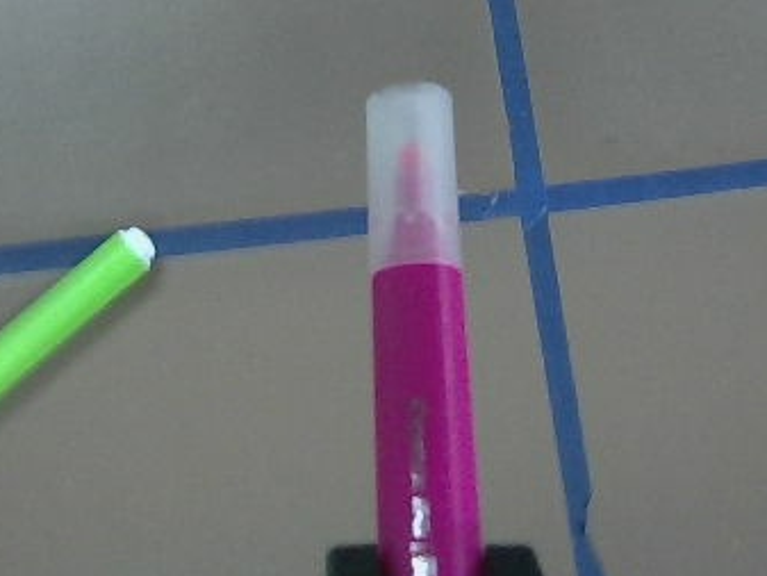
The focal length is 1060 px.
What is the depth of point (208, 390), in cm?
35.4
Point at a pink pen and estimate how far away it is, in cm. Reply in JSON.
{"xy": [431, 552], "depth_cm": 14.9}
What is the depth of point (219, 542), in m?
0.347
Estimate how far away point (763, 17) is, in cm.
39.8
